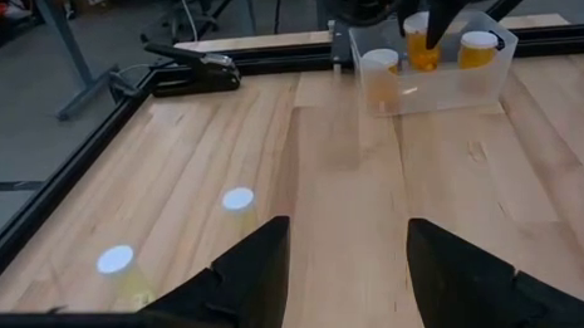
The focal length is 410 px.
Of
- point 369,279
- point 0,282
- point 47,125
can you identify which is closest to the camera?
point 369,279

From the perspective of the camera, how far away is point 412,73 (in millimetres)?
492

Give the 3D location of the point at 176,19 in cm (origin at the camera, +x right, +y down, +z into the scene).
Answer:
(-101.6, -127.6, 368.0)

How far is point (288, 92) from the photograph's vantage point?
623 millimetres

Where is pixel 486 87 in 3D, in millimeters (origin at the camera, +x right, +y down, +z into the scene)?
(246, -97, 498)

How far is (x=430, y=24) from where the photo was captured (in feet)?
1.597

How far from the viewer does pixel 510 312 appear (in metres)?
0.059

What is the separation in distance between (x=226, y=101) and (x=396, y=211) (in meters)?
0.342

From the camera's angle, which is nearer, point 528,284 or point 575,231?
point 528,284

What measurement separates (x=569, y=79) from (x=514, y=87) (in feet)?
0.259

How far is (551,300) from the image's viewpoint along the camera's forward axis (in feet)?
0.198

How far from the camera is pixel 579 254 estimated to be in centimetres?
31.6

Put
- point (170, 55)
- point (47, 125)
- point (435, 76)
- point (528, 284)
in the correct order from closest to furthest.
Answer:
1. point (528, 284)
2. point (435, 76)
3. point (170, 55)
4. point (47, 125)

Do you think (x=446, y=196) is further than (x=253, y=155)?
No

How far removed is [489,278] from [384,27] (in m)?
0.601

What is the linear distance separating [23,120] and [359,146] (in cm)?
285.9

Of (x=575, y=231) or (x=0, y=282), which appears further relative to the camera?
(x=0, y=282)

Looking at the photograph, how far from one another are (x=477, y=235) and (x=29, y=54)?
438.0 centimetres

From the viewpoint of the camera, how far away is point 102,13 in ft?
14.607

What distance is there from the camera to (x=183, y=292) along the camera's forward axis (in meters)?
0.067

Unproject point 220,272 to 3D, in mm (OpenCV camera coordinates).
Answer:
(-13, 20, 74)

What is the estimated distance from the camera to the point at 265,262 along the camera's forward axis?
78mm

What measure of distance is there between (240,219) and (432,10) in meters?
0.337
